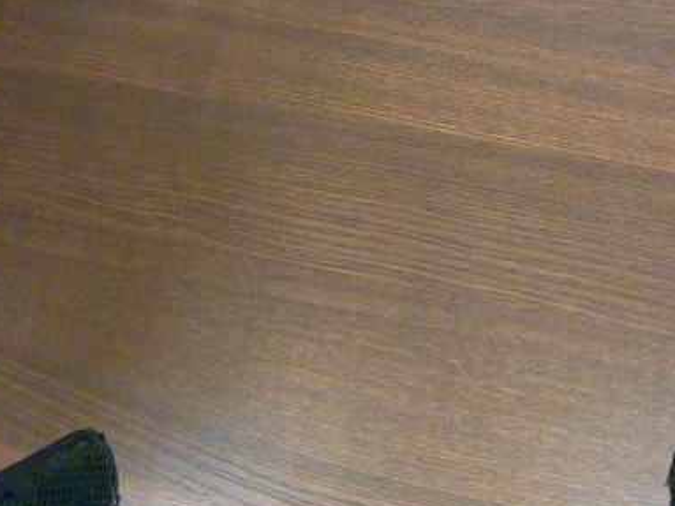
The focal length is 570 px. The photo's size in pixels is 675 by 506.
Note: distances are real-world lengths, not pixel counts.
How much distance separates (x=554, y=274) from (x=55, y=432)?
1.226 feet

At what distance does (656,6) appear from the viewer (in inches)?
14.25

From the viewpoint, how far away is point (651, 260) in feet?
1.146

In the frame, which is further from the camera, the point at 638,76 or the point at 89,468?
the point at 638,76

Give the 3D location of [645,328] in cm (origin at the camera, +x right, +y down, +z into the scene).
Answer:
(19.8, 4.9, 34.7)

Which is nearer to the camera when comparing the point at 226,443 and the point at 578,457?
the point at 578,457

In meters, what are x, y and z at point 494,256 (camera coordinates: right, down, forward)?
(0.105, 0.002, 0.374)

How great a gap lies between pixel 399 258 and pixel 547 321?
4.20 inches

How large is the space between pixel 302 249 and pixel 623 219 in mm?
217

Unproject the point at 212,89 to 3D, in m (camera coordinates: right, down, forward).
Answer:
(-0.091, -0.120, 0.433)

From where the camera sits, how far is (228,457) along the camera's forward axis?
1.331ft

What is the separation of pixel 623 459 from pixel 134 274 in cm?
35.9

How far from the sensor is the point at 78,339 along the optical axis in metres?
0.441

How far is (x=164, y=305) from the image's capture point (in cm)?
42.7

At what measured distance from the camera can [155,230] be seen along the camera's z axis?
434 mm

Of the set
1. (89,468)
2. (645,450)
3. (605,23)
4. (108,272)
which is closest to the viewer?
(89,468)

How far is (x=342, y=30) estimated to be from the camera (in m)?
0.413

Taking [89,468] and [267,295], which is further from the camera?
[267,295]

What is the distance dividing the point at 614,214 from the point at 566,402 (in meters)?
0.127

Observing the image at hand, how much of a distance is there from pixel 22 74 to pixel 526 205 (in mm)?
398

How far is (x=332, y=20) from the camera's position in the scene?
1.364 feet

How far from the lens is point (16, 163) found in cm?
46.6

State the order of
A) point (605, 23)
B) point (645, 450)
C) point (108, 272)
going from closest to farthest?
point (645, 450), point (605, 23), point (108, 272)
